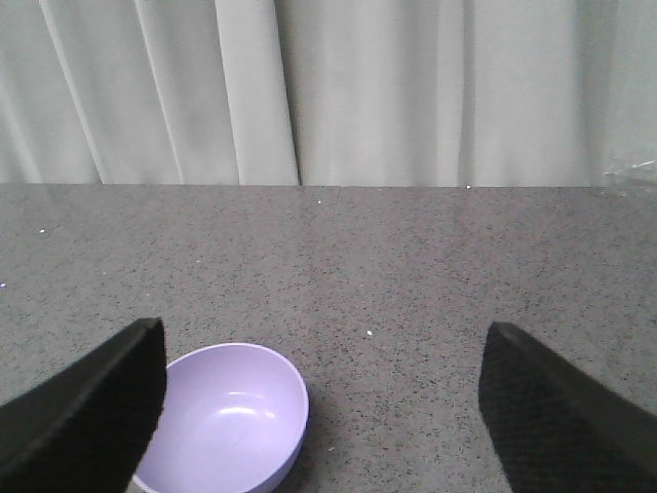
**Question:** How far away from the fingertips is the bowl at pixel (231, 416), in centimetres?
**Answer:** Estimated at 32.2 centimetres.

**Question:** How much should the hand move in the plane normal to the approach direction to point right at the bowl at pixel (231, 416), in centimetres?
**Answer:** Go 7.4 centimetres to the left and 21.7 centimetres down.

